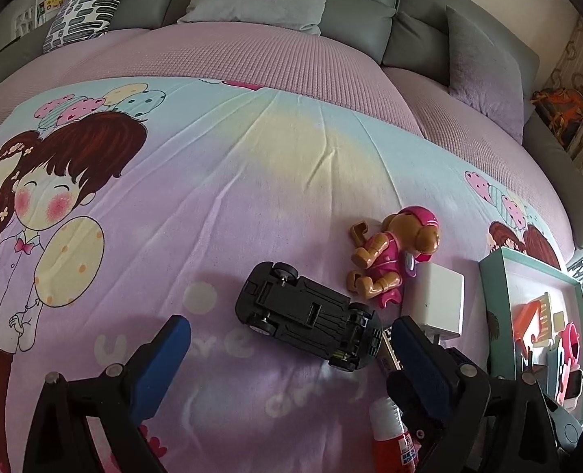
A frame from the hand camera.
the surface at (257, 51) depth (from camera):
350 mm
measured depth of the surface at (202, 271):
133 mm
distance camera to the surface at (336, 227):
169 mm
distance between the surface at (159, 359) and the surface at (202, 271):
63 mm
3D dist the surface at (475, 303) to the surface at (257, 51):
475 mm
